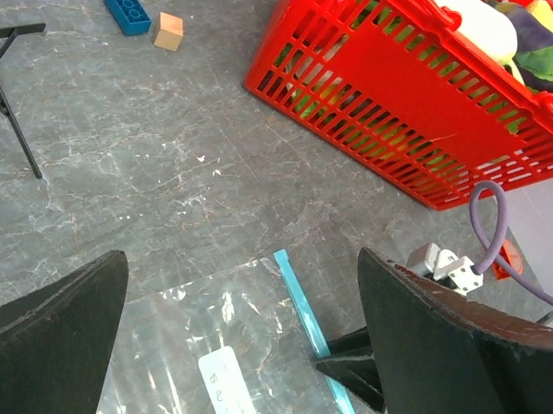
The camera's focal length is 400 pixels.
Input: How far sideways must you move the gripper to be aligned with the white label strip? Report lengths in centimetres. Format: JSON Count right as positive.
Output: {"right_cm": -2.4}
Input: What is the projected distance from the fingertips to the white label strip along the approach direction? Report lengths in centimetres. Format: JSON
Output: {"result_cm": 4.5}
